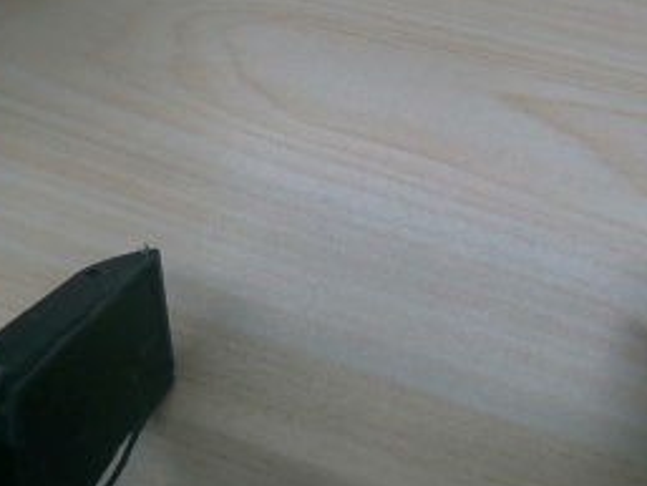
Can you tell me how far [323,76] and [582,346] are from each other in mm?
82

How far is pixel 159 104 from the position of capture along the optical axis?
0.13 metres

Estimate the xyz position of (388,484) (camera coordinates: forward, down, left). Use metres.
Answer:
(0.090, 0.040, -0.011)

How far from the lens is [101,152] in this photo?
0.12 metres

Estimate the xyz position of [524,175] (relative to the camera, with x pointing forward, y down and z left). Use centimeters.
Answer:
(11.3, -1.5, -4.3)

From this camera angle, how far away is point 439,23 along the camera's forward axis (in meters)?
0.14

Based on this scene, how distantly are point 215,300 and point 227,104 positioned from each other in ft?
0.16

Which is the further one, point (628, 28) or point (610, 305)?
point (628, 28)

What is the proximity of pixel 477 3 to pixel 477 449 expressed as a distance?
10.9 cm

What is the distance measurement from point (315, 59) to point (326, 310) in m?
0.06

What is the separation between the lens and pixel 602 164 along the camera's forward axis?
0.11m

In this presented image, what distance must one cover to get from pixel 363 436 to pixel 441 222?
0.145 feet

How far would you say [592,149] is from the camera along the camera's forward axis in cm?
11.5

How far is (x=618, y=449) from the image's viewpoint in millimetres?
88

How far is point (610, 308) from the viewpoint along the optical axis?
0.324 feet

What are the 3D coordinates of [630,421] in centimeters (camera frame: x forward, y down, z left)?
(9.0, 3.1, -5.3)

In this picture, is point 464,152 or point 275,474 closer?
point 275,474

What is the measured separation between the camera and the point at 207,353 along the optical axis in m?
0.10

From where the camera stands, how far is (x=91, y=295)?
0.07m
